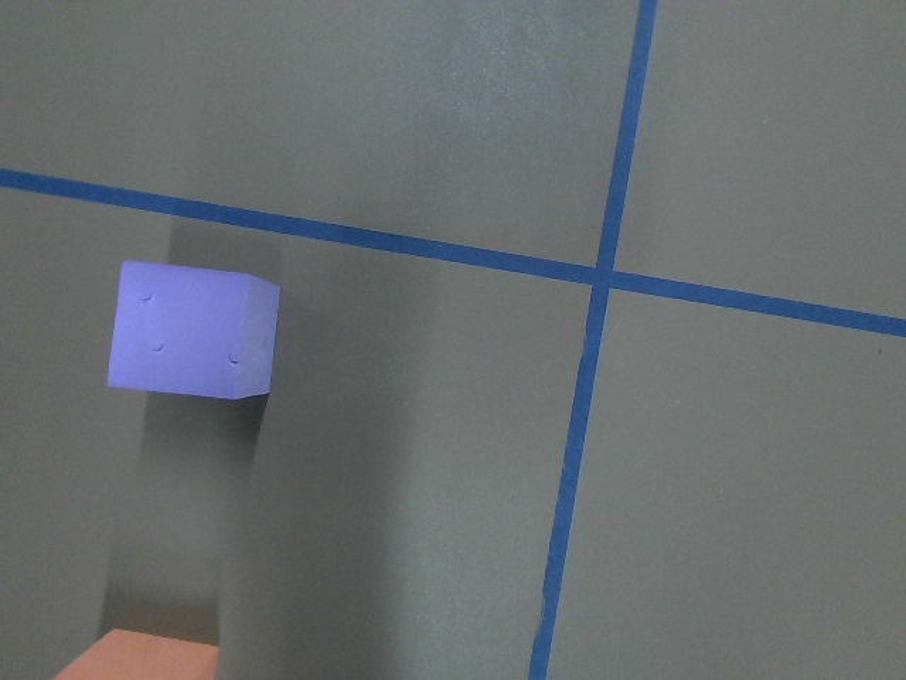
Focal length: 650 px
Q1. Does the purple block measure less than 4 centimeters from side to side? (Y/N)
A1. N

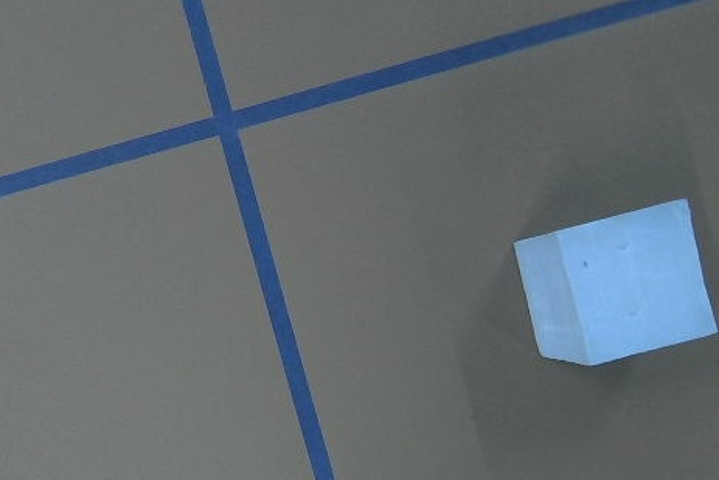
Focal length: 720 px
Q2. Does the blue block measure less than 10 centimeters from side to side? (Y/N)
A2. Y

